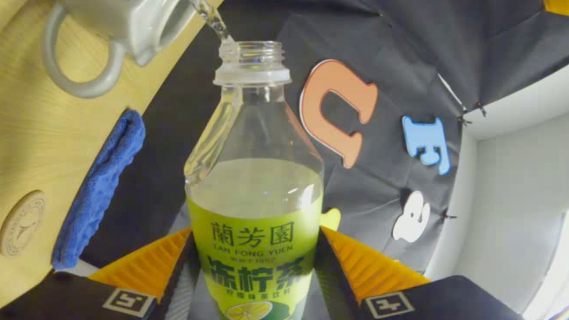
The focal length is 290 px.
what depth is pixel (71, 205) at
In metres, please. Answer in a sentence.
In camera coordinates, pixel (71, 205) has a depth of 0.483 metres.

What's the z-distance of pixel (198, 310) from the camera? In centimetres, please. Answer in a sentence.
The camera sees pixel (198, 310) at a depth of 60.5 centimetres.

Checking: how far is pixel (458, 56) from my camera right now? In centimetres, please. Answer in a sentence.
The depth of pixel (458, 56) is 105.1 centimetres.

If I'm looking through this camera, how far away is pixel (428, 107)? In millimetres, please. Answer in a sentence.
Pixel (428, 107) has a depth from the camera of 1187 millimetres.

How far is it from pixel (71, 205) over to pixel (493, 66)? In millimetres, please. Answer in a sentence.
In the real scene, pixel (71, 205) and pixel (493, 66) are separated by 1805 millimetres, point to point.

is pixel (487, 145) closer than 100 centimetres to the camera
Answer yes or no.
no

